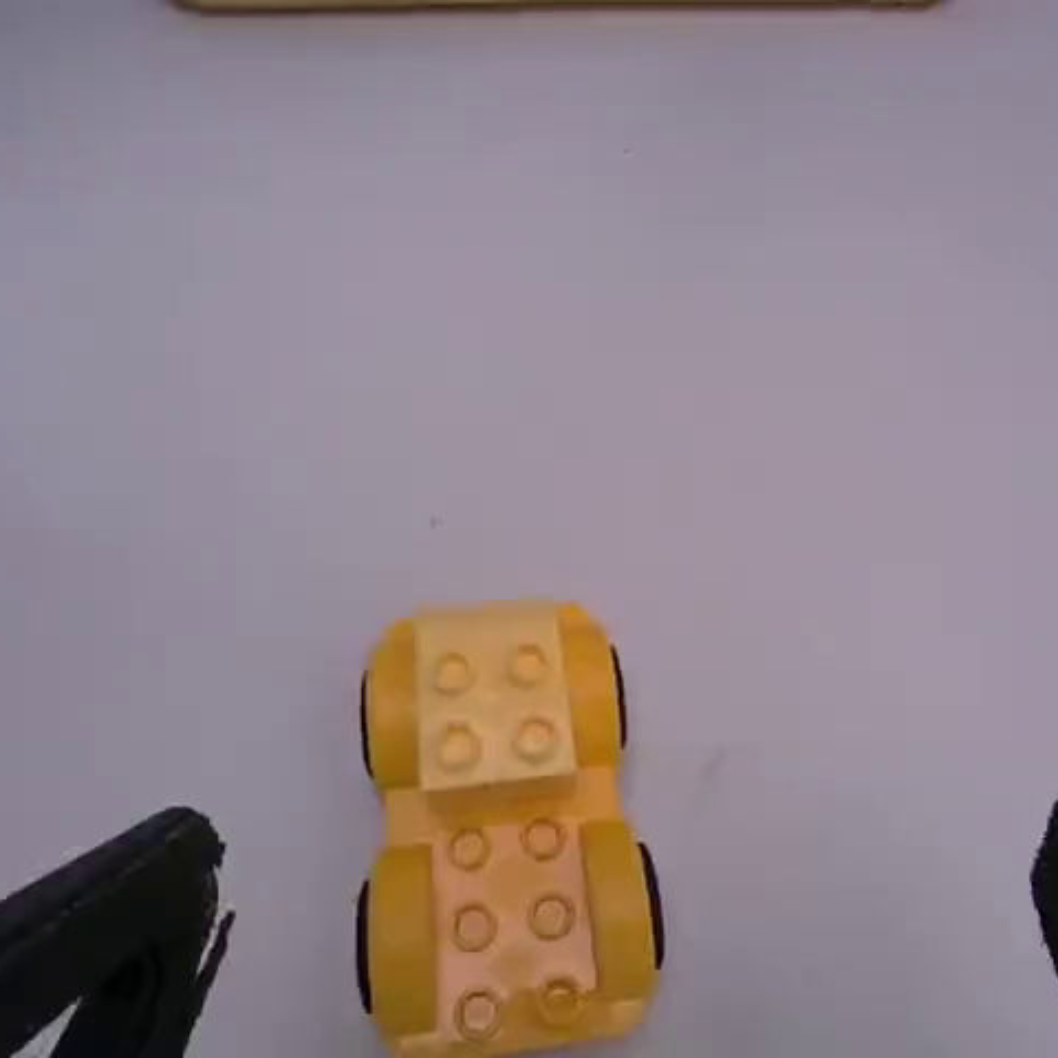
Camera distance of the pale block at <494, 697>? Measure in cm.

18.3cm

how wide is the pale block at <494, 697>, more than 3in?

No

